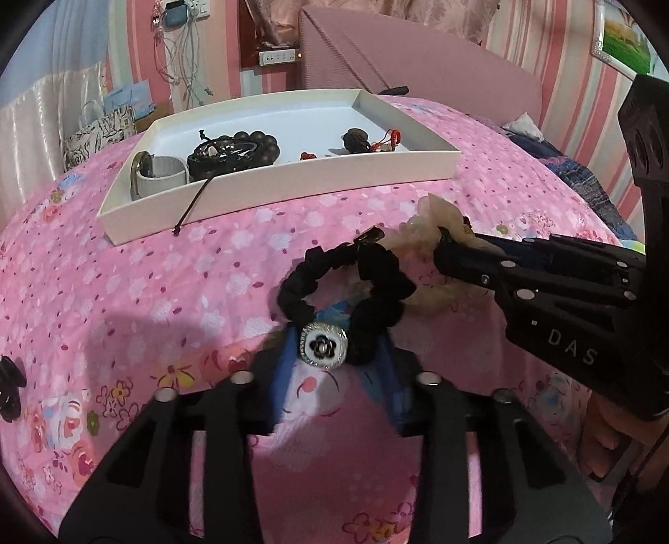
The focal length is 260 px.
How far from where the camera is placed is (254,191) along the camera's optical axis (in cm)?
17.8

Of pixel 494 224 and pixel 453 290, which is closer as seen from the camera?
pixel 453 290

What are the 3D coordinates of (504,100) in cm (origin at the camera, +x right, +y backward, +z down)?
(113.5, -116.4, -110.7)

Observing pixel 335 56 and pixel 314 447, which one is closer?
pixel 314 447

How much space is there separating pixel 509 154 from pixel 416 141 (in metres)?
0.197

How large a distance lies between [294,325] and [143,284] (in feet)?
0.360

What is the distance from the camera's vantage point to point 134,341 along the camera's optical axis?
111 millimetres

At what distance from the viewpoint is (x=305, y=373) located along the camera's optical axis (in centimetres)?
11.2

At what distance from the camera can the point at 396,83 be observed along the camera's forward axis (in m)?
0.915

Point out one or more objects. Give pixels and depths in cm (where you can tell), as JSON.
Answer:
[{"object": "round silver charm", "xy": [323, 347], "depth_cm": 11.0}, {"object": "pink headboard", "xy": [418, 59], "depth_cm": 86.2}, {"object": "black cord", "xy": [192, 205]}, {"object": "white tray", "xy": [293, 180], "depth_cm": 18.3}, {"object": "black scrunchie", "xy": [376, 289], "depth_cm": 12.3}, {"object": "watch", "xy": [157, 172], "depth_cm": 21.0}]

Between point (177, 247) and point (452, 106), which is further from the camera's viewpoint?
point (452, 106)

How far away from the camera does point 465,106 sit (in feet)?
3.644

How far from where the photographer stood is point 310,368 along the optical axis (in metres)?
0.113

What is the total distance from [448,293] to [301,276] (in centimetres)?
8.4

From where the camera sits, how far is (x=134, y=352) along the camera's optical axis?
0.106 metres

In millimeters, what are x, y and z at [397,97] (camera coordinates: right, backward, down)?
(138, -461, -366)

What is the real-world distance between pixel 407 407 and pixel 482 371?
0.239 ft

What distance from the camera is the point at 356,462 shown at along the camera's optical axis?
0.086 meters
